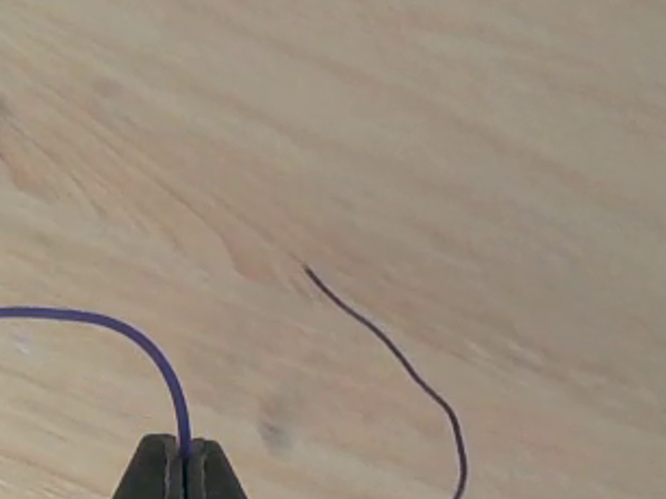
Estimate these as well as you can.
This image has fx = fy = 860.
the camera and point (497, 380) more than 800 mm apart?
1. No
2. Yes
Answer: 1. No
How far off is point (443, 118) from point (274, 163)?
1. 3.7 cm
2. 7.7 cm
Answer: 2. 7.7 cm
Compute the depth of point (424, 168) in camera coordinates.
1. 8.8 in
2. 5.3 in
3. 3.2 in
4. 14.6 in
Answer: 4. 14.6 in
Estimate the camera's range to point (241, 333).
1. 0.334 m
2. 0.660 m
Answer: 1. 0.334 m
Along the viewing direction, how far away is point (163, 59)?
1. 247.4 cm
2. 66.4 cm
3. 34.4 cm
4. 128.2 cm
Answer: 3. 34.4 cm
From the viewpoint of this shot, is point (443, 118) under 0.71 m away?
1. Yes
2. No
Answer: 1. Yes
